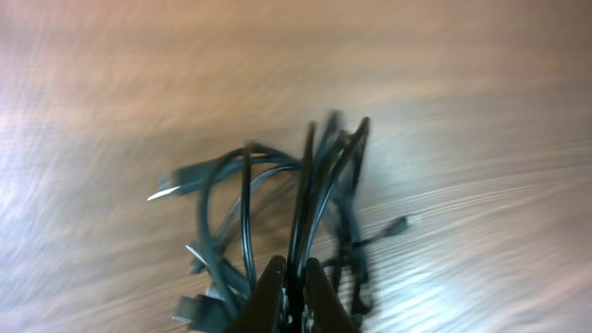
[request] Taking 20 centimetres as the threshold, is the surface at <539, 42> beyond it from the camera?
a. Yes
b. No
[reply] a
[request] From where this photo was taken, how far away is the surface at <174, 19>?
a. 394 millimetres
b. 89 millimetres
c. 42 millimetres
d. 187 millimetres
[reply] d
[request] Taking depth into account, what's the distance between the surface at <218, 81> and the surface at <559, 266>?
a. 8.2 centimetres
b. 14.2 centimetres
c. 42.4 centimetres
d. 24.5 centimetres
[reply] c
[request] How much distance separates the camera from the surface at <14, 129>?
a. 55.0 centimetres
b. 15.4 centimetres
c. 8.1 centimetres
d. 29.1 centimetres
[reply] b
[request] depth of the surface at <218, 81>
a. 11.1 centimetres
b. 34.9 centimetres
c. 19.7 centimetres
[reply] c
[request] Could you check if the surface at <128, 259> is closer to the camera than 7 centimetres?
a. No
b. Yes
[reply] a
